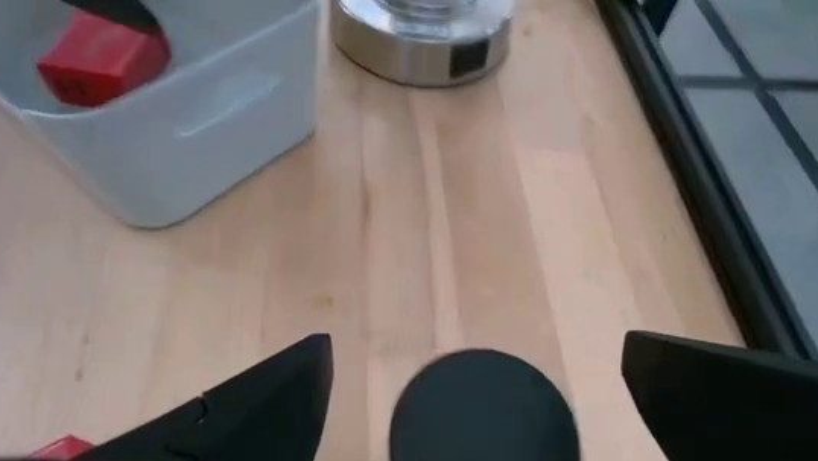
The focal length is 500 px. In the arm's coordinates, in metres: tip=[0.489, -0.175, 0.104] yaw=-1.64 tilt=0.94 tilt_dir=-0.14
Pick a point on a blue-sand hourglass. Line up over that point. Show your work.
Blue-sand hourglass: at (484, 446)
Going straight down, the gripper lands at: (471, 388)
Error right in the image: about 0.002 m
Error up in the image: about -0.014 m
Image right, in the arm's axes = (cos(yaw), sin(yaw)) = (cos(-1.64), sin(-1.64)) = (-0.069, -0.998)
Image up, in the arm's axes = (-sin(yaw), cos(yaw)) = (0.998, -0.069)
Move = error right * image right + error up * image up = 0.002 * (-0.069, -0.998) + (-0.014) * (0.998, -0.069) = (-0.014, -0.001) m
Goal = tip + move = (0.489, -0.175) + (-0.014, -0.001) = (0.475, -0.176) m
Distance to move = sqrt((-0.014)^2 + (-0.001)^2) = 0.014 m
Lined up before moving (within 0.02 m)? 0.014 < 0.02, so yes
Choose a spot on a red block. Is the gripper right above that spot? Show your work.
Red block: at (99, 60)
Going straight down, the gripper lands at: (471, 388)
Error right in the image: about -0.189 m
Error up in the image: about 0.200 m
Image right, in the arm's axes = (cos(yaw), sin(yaw)) = (cos(-1.64), sin(-1.64)) = (-0.069, -0.998)
Image up, in the arm's axes = (-sin(yaw), cos(yaw)) = (0.998, -0.069)
Move = error right * image right + error up * image up = -0.189 * (-0.069, -0.998) + 0.200 * (0.998, -0.069) = (0.213, 0.175) m
Goal = tip + move = (0.489, -0.175) + (0.213, 0.175) = (0.702, 0.000) m
Distance to move = sqrt(0.213^2 + 0.175^2) = 0.276 m
Lined up (within 0.02 m)? 0.276 >= 0.02, so no
